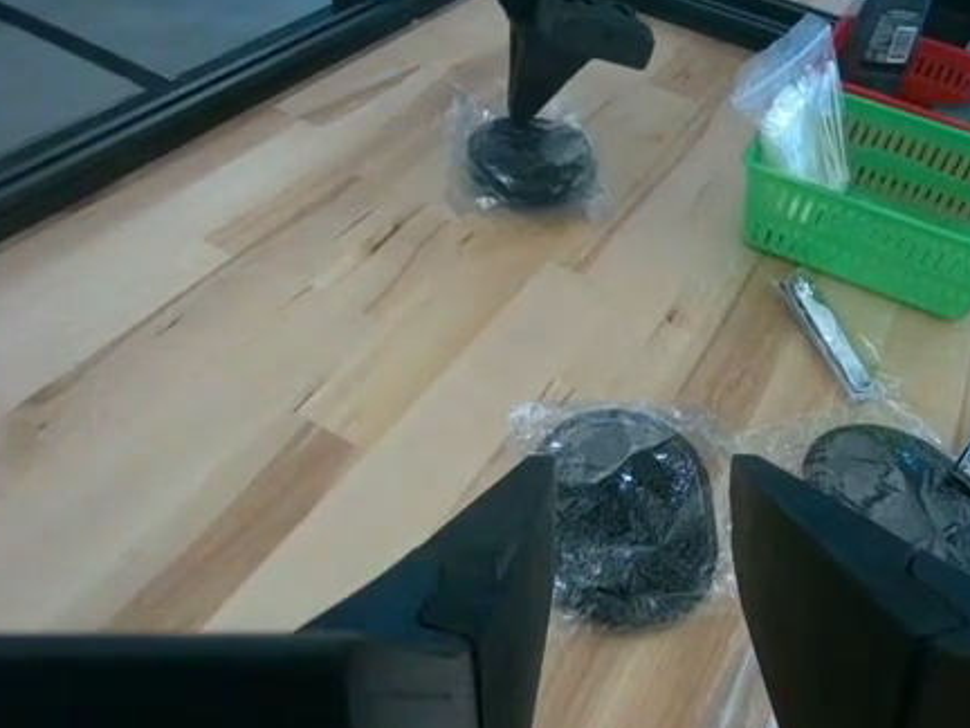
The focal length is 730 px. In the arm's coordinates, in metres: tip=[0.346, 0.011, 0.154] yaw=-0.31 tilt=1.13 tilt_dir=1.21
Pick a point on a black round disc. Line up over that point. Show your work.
Black round disc: pixel (874, 466)
Spot straight below the gripper: below the picture
Offset right in the picture ≈ 0.130 m
Offset up in the picture ≈ 0.125 m
Picture right, in the arm's axes = (cos(yaw), sin(yaw)) = (cos(-0.31), sin(-0.31)) = (0.952, -0.305)
Picture up, in the arm's axes = (-sin(yaw), cos(yaw)) = (0.305, 0.952)
Move = offset right × picture right + offset up × picture up = 0.130 × (0.952, -0.305) + 0.125 × (0.305, 0.952) = (0.162, 0.079) m
Goal = tip + move = (0.346, 0.011) + (0.162, 0.079) = (0.508, 0.090) m
Distance to move = √(0.162² + 0.079²) = 0.180 m
Lined up before moving (within 0.02 m)? 0.180 ≥ 0.02, so no
